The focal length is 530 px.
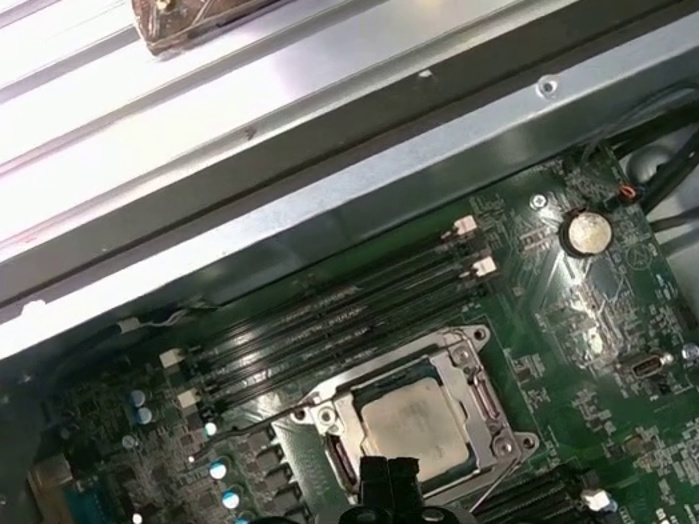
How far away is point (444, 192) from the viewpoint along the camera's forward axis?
236 millimetres

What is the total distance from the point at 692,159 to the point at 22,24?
0.364 m

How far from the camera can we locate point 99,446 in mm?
256

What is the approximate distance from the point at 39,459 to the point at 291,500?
0.114 m

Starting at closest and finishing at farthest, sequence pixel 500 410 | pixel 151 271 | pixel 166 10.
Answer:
pixel 151 271 < pixel 500 410 < pixel 166 10

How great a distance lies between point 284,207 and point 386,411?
159 mm

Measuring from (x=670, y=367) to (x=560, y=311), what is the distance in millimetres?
58

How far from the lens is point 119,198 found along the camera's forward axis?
0.291 meters

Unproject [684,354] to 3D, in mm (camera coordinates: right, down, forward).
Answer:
(158, 43, 244)

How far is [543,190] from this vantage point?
25.5 centimetres

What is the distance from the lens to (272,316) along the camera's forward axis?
0.837ft

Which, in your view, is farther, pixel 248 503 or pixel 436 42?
pixel 436 42

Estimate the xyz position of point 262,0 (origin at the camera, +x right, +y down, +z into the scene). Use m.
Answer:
(-0.047, -0.141, 0.288)

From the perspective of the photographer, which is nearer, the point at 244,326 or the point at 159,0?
the point at 244,326

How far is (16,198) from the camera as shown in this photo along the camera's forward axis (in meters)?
0.291

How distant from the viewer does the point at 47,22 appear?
0.979 ft

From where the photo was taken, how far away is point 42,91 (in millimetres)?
296

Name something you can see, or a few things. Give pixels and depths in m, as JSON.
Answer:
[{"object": "cpu", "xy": [410, 419], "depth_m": 0.241}]
